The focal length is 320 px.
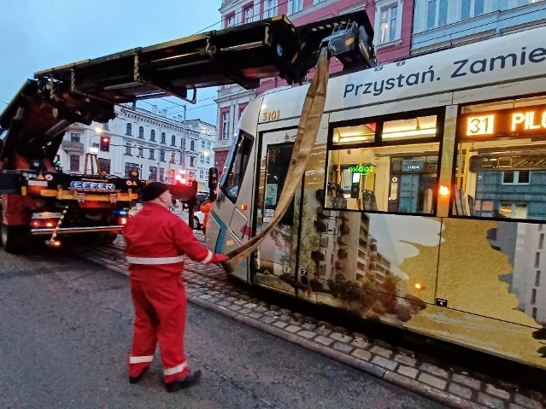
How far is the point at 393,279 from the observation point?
329 centimetres

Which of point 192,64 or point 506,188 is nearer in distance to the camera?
point 506,188

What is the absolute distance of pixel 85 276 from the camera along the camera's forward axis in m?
6.29

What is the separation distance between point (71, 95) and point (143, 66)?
235 cm

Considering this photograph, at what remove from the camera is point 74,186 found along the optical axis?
24.3 ft

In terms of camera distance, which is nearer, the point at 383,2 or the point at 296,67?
the point at 296,67

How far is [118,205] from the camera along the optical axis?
8.02 metres

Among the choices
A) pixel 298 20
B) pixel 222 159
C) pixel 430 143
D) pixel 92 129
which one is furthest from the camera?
pixel 92 129

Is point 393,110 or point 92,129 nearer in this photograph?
point 393,110

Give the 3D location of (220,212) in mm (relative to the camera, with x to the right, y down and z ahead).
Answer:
(-862, 128, 5504)

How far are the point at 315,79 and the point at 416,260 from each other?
89.6 inches

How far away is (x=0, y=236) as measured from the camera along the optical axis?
8657 millimetres

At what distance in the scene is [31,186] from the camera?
23.2 ft

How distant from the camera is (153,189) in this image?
282cm

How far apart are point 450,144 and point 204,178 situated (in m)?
59.0

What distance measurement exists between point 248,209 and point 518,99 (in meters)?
3.48

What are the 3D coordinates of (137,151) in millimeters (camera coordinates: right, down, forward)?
(-19702, -7792, 49583)

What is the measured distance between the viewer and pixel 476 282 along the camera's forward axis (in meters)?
2.77

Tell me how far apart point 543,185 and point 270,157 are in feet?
10.3

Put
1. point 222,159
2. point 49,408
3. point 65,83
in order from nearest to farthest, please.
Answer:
point 49,408
point 65,83
point 222,159

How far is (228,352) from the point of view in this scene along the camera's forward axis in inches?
135

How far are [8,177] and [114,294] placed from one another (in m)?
3.83

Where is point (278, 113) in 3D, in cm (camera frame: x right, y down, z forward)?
(9, -126, 452)
